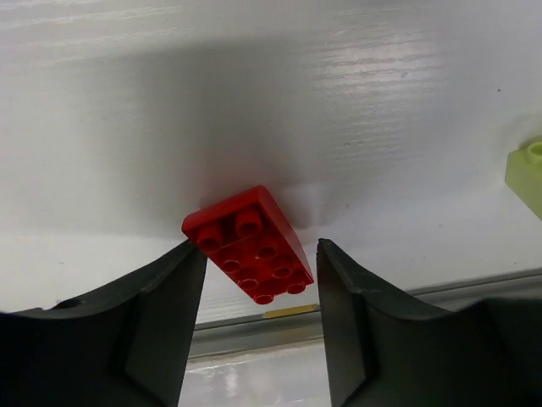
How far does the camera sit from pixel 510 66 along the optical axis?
0.112 m

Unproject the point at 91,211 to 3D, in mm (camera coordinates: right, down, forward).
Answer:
(-74, 2, 135)

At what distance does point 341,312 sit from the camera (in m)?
0.092

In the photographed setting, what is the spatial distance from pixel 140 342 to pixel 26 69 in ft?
0.270

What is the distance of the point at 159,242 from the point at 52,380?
4.00 inches

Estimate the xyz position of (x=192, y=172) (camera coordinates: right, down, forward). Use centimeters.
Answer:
(-3.0, -1.3, 12.7)

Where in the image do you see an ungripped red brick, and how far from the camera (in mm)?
(250, 246), 132 mm

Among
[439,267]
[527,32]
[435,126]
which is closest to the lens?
[527,32]

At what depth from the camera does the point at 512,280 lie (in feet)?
0.742

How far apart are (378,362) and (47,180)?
125mm

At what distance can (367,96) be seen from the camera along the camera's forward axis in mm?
113

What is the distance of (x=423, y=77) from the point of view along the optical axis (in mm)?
111

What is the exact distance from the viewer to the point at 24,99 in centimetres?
10.0

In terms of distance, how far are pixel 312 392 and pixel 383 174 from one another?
27.8 centimetres

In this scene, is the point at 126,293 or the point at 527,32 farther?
the point at 527,32

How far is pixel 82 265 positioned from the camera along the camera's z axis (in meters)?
0.158

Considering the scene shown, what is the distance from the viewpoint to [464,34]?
102 mm

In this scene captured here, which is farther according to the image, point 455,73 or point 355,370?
point 455,73
